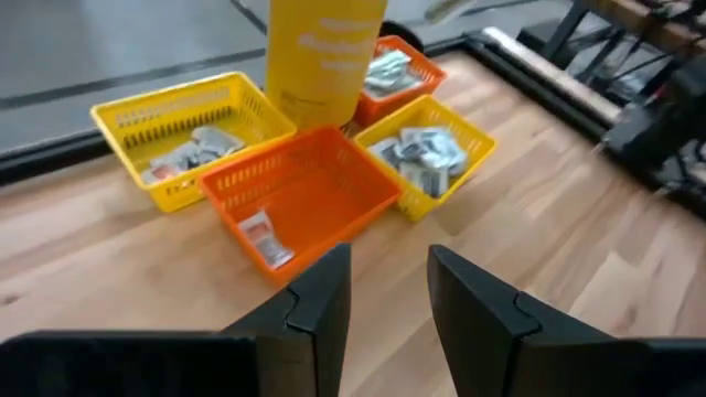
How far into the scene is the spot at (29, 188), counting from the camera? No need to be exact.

320 millimeters

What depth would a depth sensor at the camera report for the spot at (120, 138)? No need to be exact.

349 millimeters

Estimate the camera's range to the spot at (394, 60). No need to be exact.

505 millimeters

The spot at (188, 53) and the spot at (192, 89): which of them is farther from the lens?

the spot at (188, 53)

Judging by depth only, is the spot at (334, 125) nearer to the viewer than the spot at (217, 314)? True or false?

false

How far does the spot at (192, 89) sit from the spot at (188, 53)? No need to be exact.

1766 millimeters

